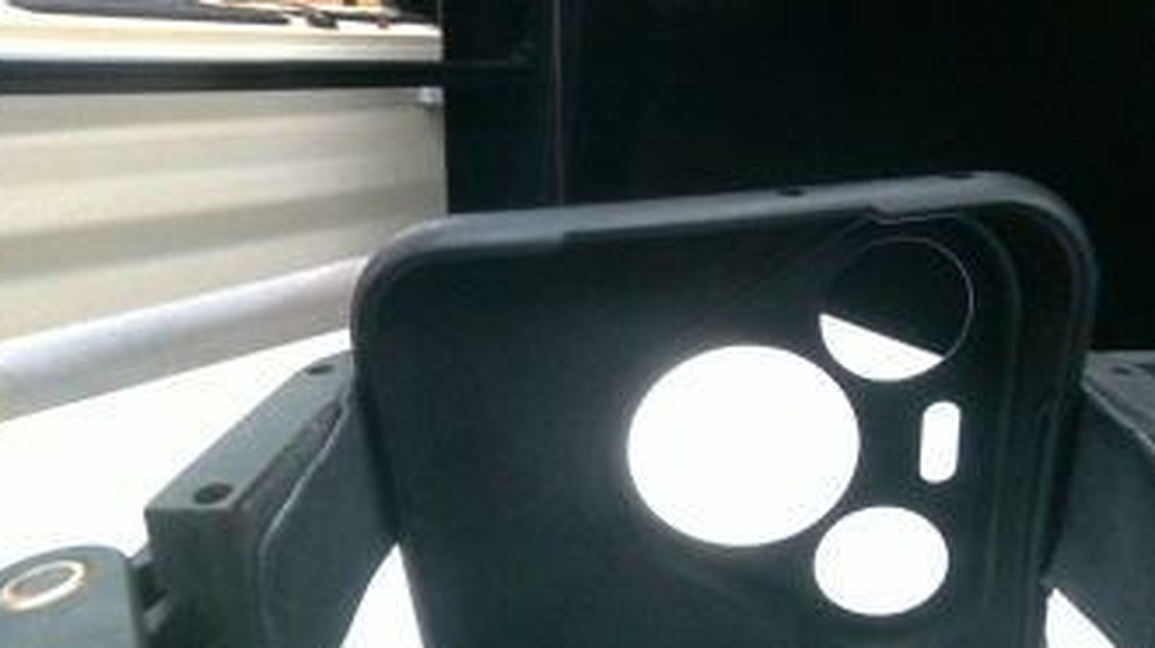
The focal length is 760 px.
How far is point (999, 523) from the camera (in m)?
0.090
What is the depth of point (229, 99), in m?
1.439
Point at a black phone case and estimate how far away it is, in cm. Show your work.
Location: (631, 639)
Opposite edges: (379, 465), (1058, 465)
Apparent size = 1058 − 379 = 679 px
Actual size ≈ 7.7 cm
Distance from the camera = focal length × actual size ÷ apparent size = 760 × 7.7 ÷ 679 = 8.6 cm
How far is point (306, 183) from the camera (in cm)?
163.3
